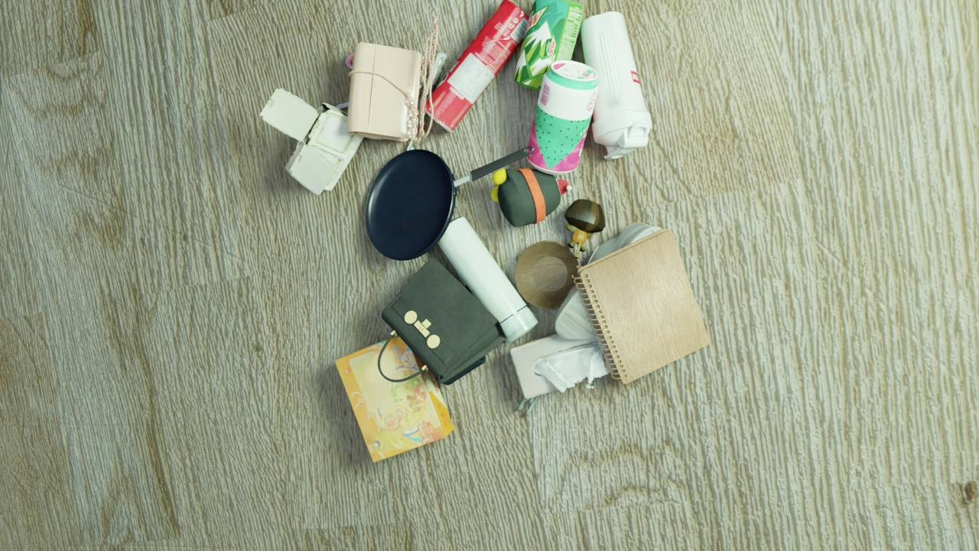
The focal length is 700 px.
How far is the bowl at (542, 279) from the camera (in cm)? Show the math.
Edges: (545, 240), (545, 309)
True span across the line of sight ≈ 11.7 cm
Span in pixels = 309 - 240 = 69 px
Distance from the camera = focal length · true span / span in pixels = 700 · 11.7 / 69 = 118.7 cm
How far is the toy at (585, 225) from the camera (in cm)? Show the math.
Edges: (579, 199), (579, 257)
True span across the line of sight ≈ 9.8 cm
Span in pixels = 257 - 199 = 58 px
Distance from the camera = focal length · true span / span in pixels = 700 · 9.8 / 58 = 118.3 cm
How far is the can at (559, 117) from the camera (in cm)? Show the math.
Edges: (576, 61), (549, 173)
True span across the line of sight ≈ 18.4 cm
Span in pixels = √((576 - 549)² + (173 - 61)²) = 115 px
Distance from the camera = focal length · true span / span in pixels = 700 · 18.4 / 115 = 112.0 cm
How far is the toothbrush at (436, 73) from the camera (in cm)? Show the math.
Edges: (442, 51), (411, 150)
True span across the line of sight ≈ 18.4 cm
Span in pixels = √((442 - 411)² + (150 - 51)²) = 104 px
Distance from the camera = focal length · true span / span in pixels = 700 · 18.4 / 104 = 123.8 cm
